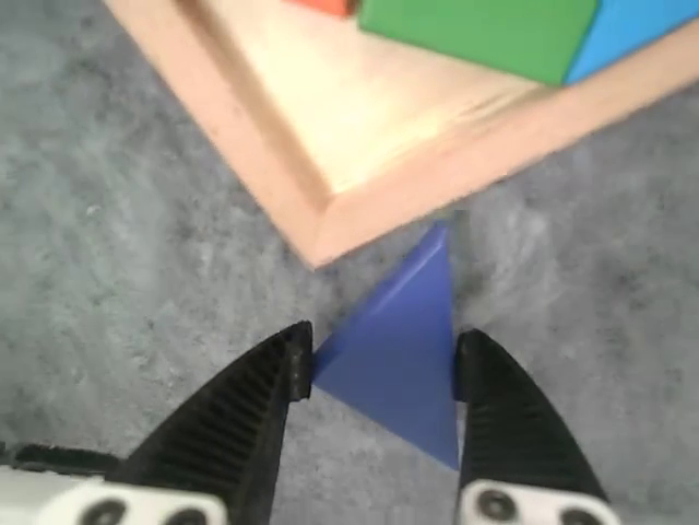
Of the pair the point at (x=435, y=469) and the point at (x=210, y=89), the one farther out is the point at (x=435, y=469).
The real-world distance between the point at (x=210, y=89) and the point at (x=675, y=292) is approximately 113 mm.
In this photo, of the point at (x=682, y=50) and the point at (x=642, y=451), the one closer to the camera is the point at (x=682, y=50).
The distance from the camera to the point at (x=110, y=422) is 155 mm.
